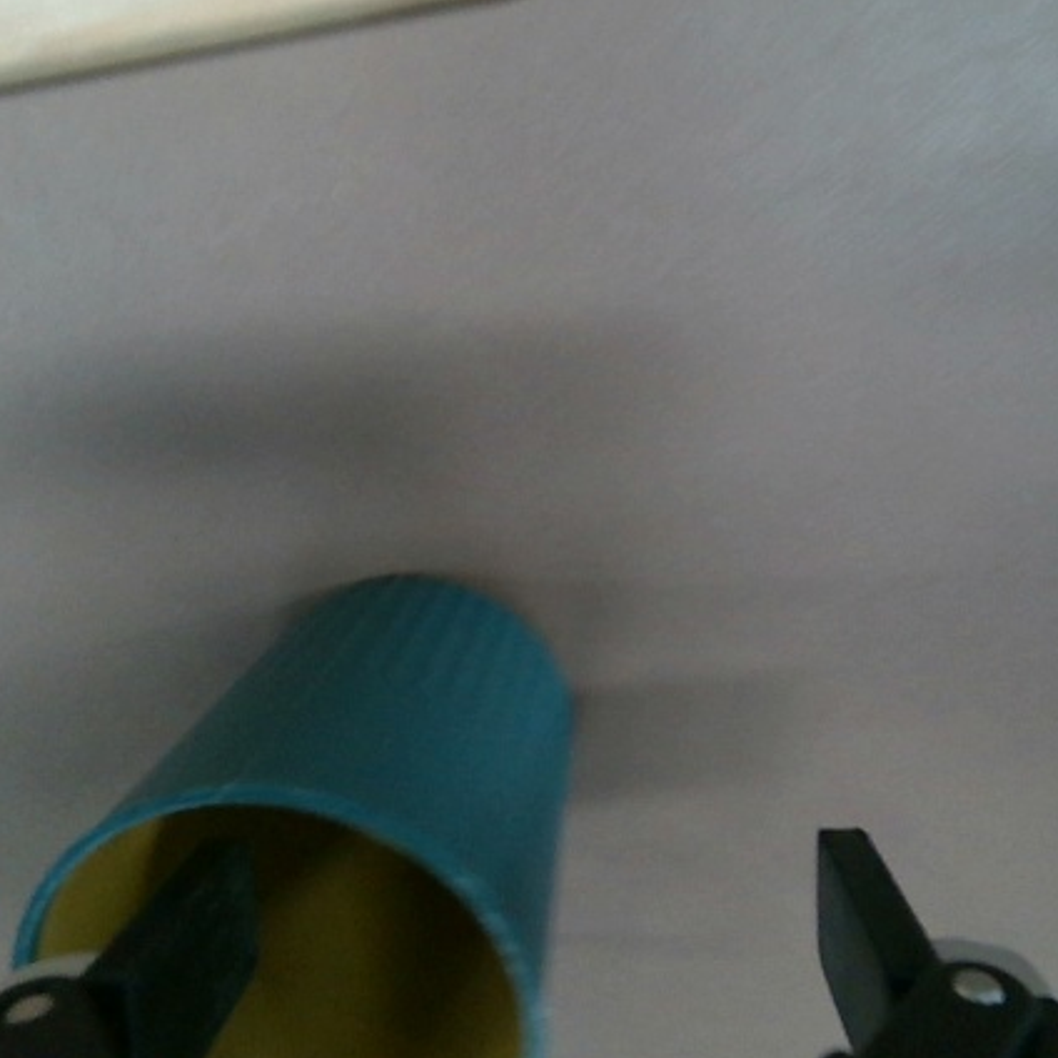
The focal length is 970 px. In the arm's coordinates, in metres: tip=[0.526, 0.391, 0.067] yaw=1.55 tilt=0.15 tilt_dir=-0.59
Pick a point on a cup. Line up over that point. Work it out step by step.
Cup: at (420, 719)
Going straight down, the gripper lands at: (536, 849)
Offset right in the image: about -0.019 m
Offset up in the image: about 0.023 m
Image right, in the arm's axes = (cos(yaw), sin(yaw)) = (cos(1.55), sin(1.55)) = (0.021, 1.000)
Image up, in the arm's axes = (-sin(yaw), cos(yaw)) = (-1.000, 0.021)
Move = offset right * image right + offset up * image up = -0.019 * (0.021, 1.000) + 0.023 * (-1.000, 0.021) = (-0.023, -0.019) m
Target = tip + move = (0.526, 0.391) + (-0.023, -0.019) = (0.503, 0.372) m
Distance to move = sqrt((-0.023)^2 + (-0.019)^2) = 0.030 m
Lined up already (within 0.02 m)? 0.030 >= 0.02, so no
